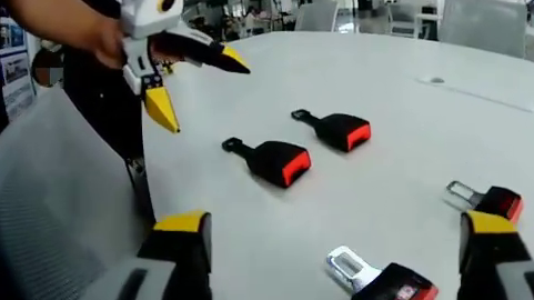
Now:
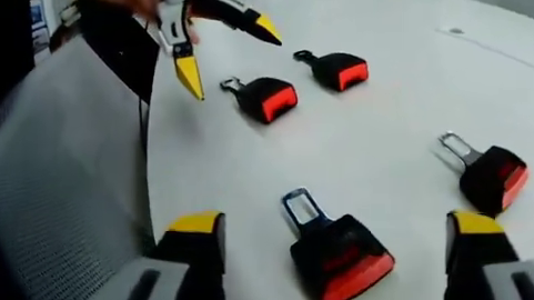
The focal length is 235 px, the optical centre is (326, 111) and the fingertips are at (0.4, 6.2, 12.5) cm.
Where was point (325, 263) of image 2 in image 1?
out of view
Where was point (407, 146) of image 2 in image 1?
[418, 197]
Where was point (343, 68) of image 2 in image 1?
[350, 130]
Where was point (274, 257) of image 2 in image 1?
out of view
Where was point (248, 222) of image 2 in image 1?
[295, 285]
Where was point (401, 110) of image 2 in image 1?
[406, 165]
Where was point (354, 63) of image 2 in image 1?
[359, 125]
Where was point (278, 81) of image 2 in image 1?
[289, 145]
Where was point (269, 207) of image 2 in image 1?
[313, 268]
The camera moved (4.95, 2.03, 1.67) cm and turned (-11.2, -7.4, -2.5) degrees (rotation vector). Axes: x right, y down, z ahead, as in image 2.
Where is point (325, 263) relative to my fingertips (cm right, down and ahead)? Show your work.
Match in image 1: out of view, so can't triangulate
Estimated depth ≈ 10.6 cm
Right of the camera ≈ 0.0 cm
Down from the camera ≈ 8.0 cm
From the fingertips = (right, down, depth) - fingertips = (0.0, 8.0, 10.6) - (0.4, 6.2, 12.5) = (-0.4, 1.8, -1.9) cm
Between the fingers? no
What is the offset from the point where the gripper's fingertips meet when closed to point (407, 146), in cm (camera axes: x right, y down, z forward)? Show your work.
Match in image 1: (418, 197)
Lens distortion: too large to triangulate
Estimated depth ≈ 20.7 cm
Right of the camera ≈ 7.6 cm
Down from the camera ≈ 3.2 cm
From the fingertips = (right, down, depth) - fingertips = (7.6, 3.2, 20.7) - (0.4, 6.2, 12.5) = (7.2, -3.0, 8.2) cm
Between the fingers? no
